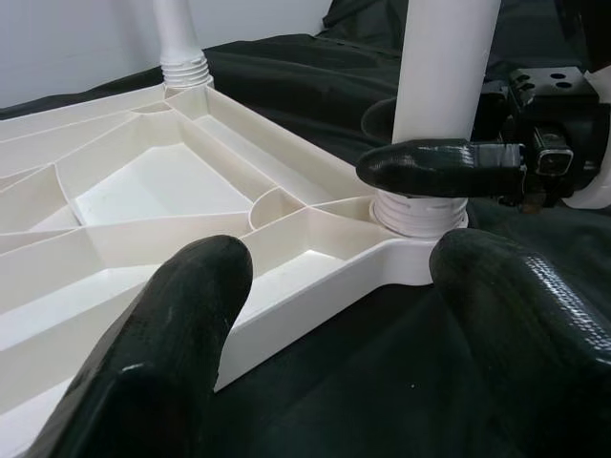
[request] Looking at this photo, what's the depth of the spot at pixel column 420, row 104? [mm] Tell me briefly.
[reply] It's 133 mm away.
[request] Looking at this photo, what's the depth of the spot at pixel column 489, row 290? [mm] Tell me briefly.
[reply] It's 74 mm away.
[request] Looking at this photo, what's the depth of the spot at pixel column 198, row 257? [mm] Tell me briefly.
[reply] It's 81 mm away.
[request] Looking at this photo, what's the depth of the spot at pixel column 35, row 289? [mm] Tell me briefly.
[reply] It's 159 mm away.
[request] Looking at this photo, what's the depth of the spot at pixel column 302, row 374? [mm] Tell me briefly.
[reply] It's 138 mm away.
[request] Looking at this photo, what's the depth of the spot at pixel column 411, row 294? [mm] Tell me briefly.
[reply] It's 159 mm away.
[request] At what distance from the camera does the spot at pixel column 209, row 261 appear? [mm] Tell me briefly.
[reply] Its depth is about 81 mm.
